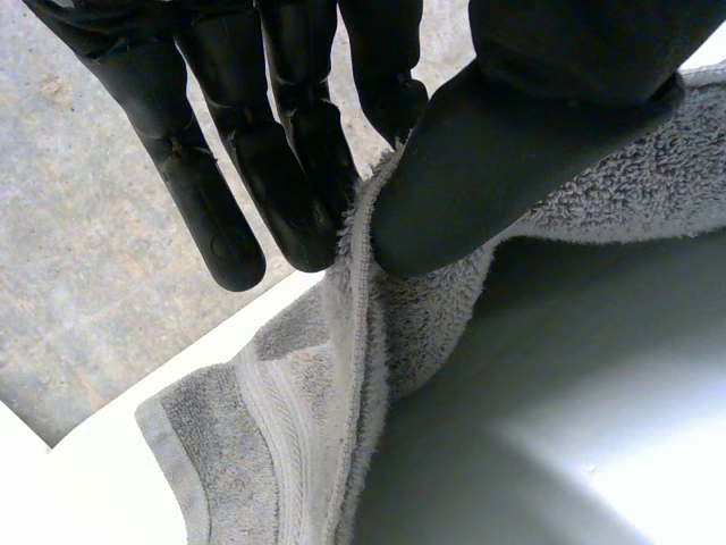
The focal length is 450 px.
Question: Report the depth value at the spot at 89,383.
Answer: Maybe 67.2 centimeters.

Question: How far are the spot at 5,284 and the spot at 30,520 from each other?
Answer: The distance is about 33.7 centimeters.

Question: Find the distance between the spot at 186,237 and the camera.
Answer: The spot at 186,237 sits about 69.2 centimeters away.

